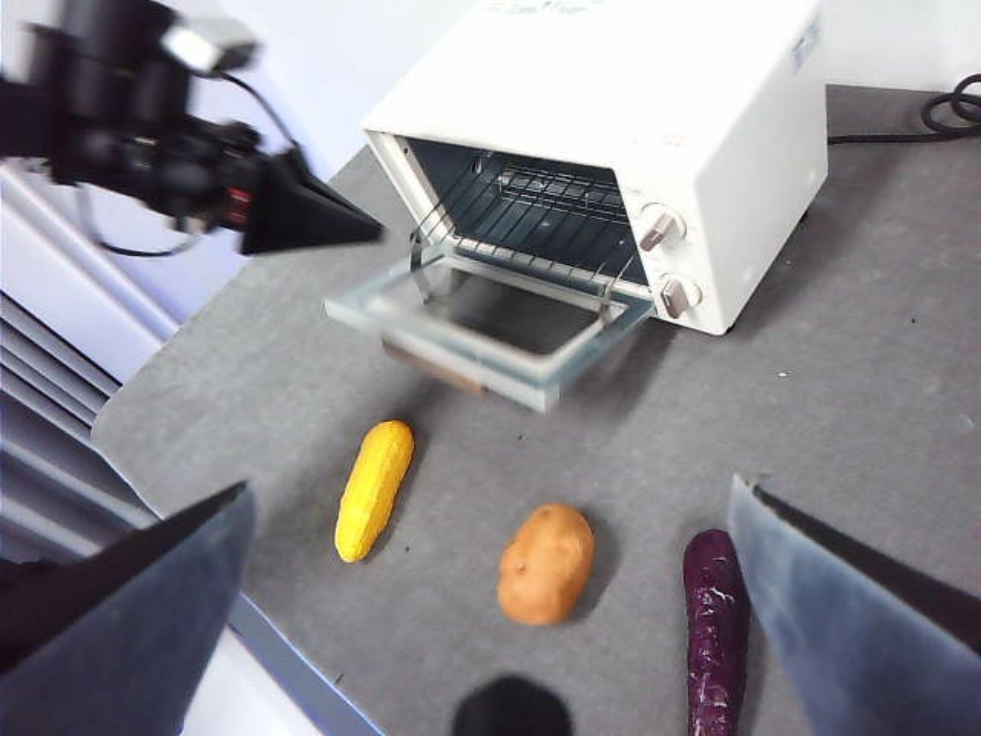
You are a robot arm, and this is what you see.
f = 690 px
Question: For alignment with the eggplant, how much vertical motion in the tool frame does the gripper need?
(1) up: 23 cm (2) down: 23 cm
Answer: 2

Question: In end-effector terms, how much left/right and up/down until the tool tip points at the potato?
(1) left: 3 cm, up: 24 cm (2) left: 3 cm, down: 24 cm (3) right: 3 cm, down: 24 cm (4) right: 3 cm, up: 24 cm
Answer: 3

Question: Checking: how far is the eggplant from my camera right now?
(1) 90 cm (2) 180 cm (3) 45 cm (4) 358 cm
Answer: 3

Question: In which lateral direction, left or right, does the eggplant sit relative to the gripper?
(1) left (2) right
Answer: 2

